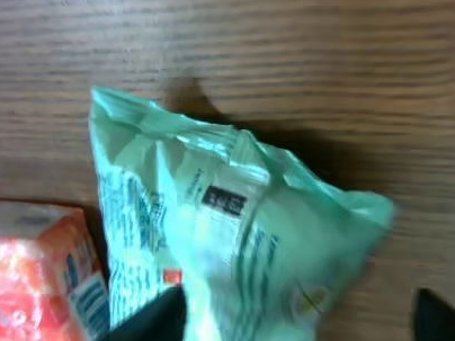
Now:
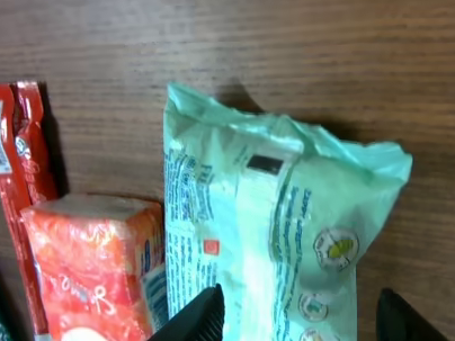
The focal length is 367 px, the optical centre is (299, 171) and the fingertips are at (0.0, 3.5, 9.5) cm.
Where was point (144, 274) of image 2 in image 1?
[72, 290]
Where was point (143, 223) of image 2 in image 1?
[60, 237]
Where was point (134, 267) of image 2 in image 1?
[56, 287]
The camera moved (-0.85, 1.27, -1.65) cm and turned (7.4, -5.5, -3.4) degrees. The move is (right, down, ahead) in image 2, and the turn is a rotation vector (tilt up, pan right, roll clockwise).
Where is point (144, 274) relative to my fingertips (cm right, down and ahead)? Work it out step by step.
Match in image 1: (72, 290)
Lens distortion: small
Corrected for the turn = (72, 290) rotated by (-7.4, 5.5, 3.4) degrees = (101, 324)
Parallax in y = 324 - 274 = 50 px
Pixels from centre = 324 - 171 = 153 px
Depth = (focal length × move down - pixels from centre × move ahead) / parallax = (367 × 1.27 - 153 × (-1.65)) / 50 = (466.09 - (-252.45)) / 50 = 718.54 / 50 = 14.4 cm
Right of the camera = (x - centre x) × depth / focal length = (144 - 299) × 14.4 / 367 = -6.1 cm
Down from the camera = (y - centre y) × depth / focal length = (274 - 171) × 14.4 / 367 = 4.0 cm
From the fingertips = (right, down, depth) - fingertips = (-6.1, 4.0, 14.4) - (0.0, 3.5, 9.5) = (-6.1, 0.5, 4.9) cm
Between the fingers? no
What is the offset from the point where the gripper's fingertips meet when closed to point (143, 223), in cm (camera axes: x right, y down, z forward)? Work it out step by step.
Match in image 1: (60, 237)
Lens distortion: small
Corrected for the turn = (60, 237) rotated by (-7.4, 5.5, 3.4) degrees = (97, 269)
Parallax in x = 97 - 143 = -46 px
Pixels from centre = 97 - 299 = -202 px
Depth = (focal length × move right - pixels from centre × move ahead) / parallax = (367 × (-0.85) - (-202) × (-1.65)) / (-46) = (-311.95 - 333.3) / (-46) = -645.25 / (-46) = 14.0 cm
Right of the camera = (x - centre x) × depth / focal length = (143 - 299) × 14.0 / 367 = -6.0 cm
Down from the camera = (y - centre y) × depth / focal length = (223 - 171) × 14.0 / 367 = 2.0 cm
From the fingertips = (right, down, depth) - fingertips = (-6.0, 2.0, 14.0) - (0.0, 3.5, 9.5) = (-6.0, -1.5, 4.5) cm
Between the fingers? no
